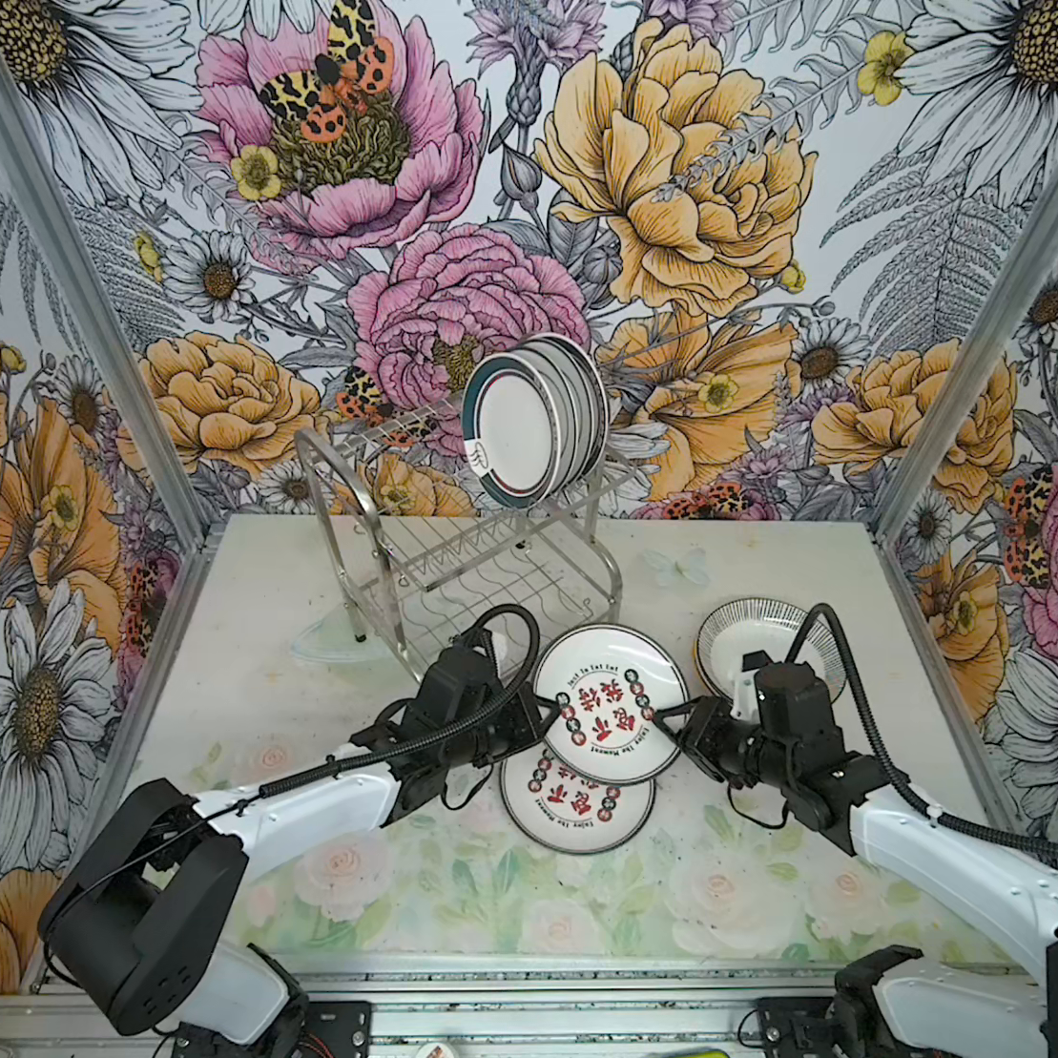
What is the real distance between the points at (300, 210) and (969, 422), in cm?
96.8
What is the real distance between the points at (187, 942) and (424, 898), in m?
0.444
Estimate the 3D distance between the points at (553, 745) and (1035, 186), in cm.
87.6
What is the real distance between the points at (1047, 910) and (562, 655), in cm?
51.8
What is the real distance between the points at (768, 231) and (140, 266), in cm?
79.8
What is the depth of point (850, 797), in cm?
60.7
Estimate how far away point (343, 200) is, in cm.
87.7
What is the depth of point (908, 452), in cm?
116.5
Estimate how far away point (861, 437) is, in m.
1.146
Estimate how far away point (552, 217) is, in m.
0.896
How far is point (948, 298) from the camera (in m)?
0.975
